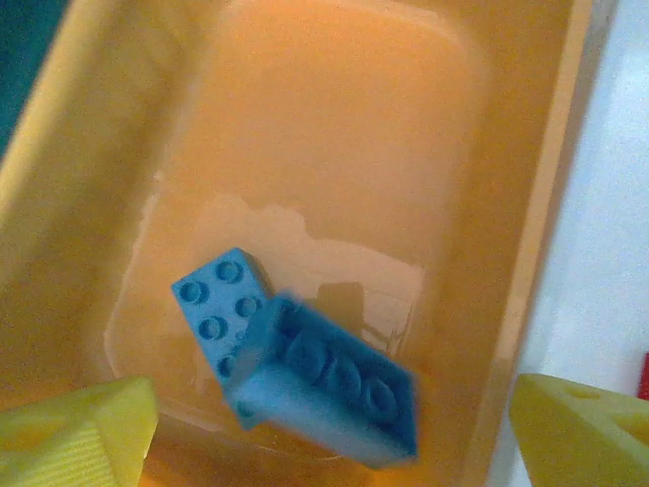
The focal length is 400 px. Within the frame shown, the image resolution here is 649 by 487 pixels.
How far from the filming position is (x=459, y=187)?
0.565 ft

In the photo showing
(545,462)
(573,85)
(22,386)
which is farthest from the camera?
(22,386)

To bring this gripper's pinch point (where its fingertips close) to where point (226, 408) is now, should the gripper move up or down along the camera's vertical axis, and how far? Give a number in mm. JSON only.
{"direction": "down", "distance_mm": 33}

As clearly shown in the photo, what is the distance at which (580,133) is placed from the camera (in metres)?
0.113

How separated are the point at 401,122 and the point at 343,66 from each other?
39 millimetres

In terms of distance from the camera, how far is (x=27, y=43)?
0.124 metres

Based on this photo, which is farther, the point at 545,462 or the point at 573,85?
the point at 573,85

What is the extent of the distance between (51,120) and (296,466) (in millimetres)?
153

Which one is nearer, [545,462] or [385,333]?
[545,462]

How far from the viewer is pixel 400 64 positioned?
187mm

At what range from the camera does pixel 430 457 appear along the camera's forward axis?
0.409 ft

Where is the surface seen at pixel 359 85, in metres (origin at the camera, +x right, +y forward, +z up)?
(0.016, 0.187, 0.076)

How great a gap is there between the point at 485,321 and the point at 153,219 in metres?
0.144

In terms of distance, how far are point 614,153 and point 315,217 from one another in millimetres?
135

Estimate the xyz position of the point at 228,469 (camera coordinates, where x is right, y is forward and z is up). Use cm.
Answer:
(-3.8, 15.2, -8.6)

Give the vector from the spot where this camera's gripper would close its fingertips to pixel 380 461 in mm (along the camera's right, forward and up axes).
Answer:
(16, 30, -32)

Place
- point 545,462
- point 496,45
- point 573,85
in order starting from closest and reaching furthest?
1. point 545,462
2. point 573,85
3. point 496,45

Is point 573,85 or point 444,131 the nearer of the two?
point 573,85

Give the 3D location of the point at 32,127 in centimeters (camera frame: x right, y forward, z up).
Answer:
(-9.3, 12.4, 3.8)

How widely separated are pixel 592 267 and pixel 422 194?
79 millimetres

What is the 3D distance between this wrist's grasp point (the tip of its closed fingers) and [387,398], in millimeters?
38

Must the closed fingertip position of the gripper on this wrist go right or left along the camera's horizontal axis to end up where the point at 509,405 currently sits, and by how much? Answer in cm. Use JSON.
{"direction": "right", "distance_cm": 4.3}

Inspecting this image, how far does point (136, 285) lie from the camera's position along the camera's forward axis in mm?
176

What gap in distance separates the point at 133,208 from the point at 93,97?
0.050m

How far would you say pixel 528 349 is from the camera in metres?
0.105

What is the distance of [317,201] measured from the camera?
0.179m

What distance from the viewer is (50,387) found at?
14.7 cm
